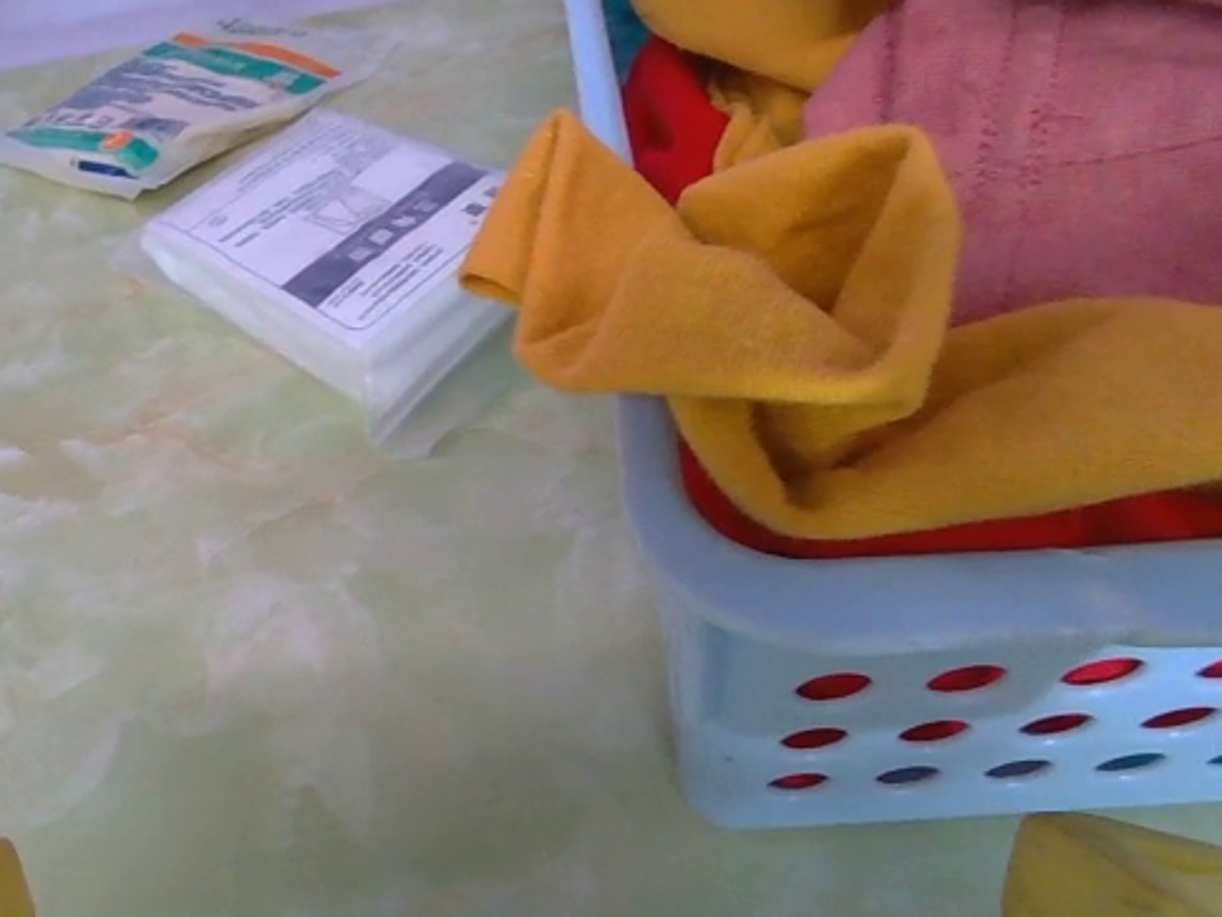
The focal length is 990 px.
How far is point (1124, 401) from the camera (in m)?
0.084
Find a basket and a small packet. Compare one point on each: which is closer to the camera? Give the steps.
Basket: at (888, 689), depth: about 11.1 cm
Small packet: at (233, 79), depth: about 33.1 cm
Compare the depths: 11.1 < 33.1
Closer to the camera: basket
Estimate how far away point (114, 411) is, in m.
0.238
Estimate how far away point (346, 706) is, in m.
0.178
